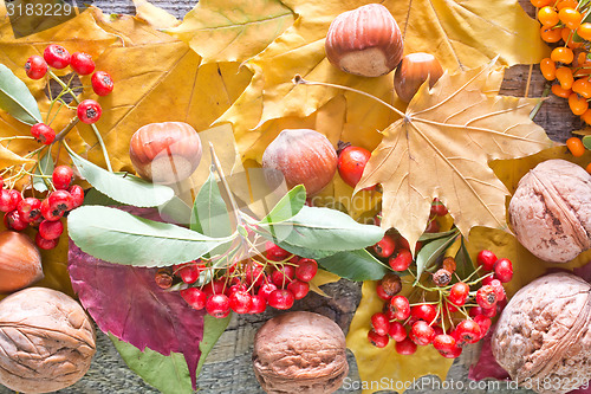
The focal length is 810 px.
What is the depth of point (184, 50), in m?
0.316
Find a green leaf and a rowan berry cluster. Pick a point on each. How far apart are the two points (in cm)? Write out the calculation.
Green leaf: at (135, 238), depth ≈ 28.7 cm
Rowan berry cluster: at (242, 282), depth ≈ 31.5 cm
Offset in the image plane ≈ 4.1 cm
Depth offset = 31.5 − 28.7 = 2.8 cm
Straight-line distance = √(offset in the image plane² + depth offset²) = √(4.1² + 2.8²) = 5.0 cm
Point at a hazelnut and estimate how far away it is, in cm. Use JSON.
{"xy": [364, 42], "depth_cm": 30.0}
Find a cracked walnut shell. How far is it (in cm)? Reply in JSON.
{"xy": [300, 354], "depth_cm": 30.8}
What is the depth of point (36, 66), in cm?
30.3
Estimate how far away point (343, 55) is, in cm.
30.4
